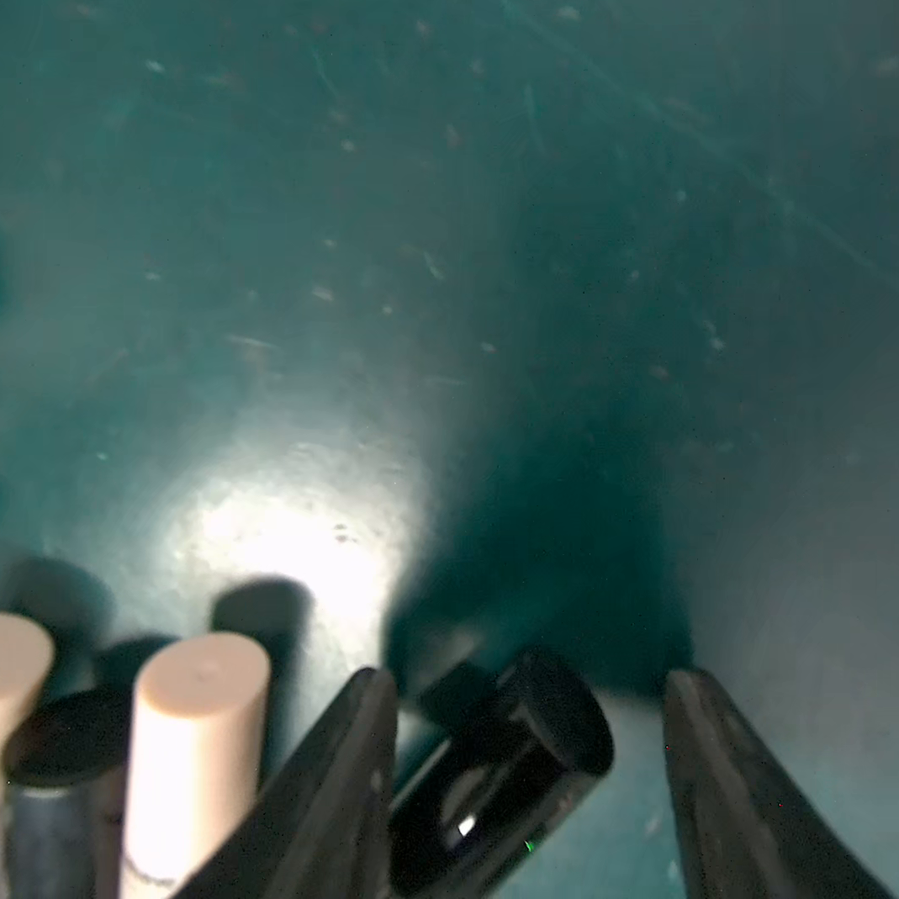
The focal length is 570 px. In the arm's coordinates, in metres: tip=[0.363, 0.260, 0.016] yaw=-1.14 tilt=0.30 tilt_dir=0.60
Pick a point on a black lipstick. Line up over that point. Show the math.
Black lipstick: pixel (505, 763)
Where the gripper would land: (520, 704)
Offset right in the image ≈ -0.001 m
Offset up in the image ≈ 0.004 m
Image right, in the arm's axes = (cos(yaw), sin(yaw)) = (cos(-1.14), sin(-1.14)) = (0.418, -0.909)
Image up, in the arm's axes = (-sin(yaw), cos(yaw)) = (0.909, 0.418)
Move = offset right × image right + offset up × image up = -0.001 × (0.418, -0.909) + 0.004 × (0.909, 0.418) = (0.003, 0.003) m
Goal = tip + move = (0.363, 0.260) + (0.003, 0.003) = (0.366, 0.263) m
Distance to move = √(0.003² + 0.003²) = 0.004 m
Lined up before the move (within 0.02 m)? 0.004 < 0.02, so yes
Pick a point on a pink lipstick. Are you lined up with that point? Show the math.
Pink lipstick: pixel (192, 746)
Where the gripper would land: (520, 704)
Offset right in the image ≈ -0.050 m
Offset up in the image ≈ 0.000 m
Image right, in the arm's axes = (cos(yaw), sin(yaw)) = (cos(-1.14), sin(-1.14)) = (0.418, -0.909)
Image up, in the arm's axes = (-sin(yaw), cos(yaw)) = (0.909, 0.418)
Move = offset right × image right + offset up × image up = -0.050 × (0.418, -0.909) + 0.000 × (0.909, 0.418) = (-0.021, 0.045) m
Goal = tip + move = (0.363, 0.260) + (-0.021, 0.045) = (0.342, 0.305) m
Distance to move = √((-0.021)² + 0.045²) = 0.050 m
Lined up (within 0.02 m)? 0.050 ≥ 0.02, so no
